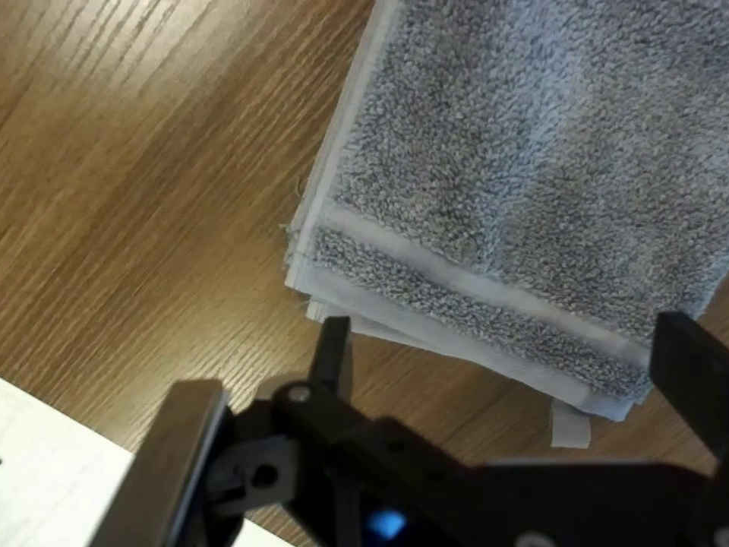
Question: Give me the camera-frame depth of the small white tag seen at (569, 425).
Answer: Estimated at 0.259 m.

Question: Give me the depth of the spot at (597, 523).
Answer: Estimated at 0.080 m.

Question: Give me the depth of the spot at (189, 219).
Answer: Estimated at 0.246 m.

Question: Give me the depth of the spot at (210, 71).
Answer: Estimated at 0.219 m.

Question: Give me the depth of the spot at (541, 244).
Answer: Estimated at 0.216 m.

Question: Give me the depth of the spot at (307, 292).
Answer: Estimated at 0.243 m.

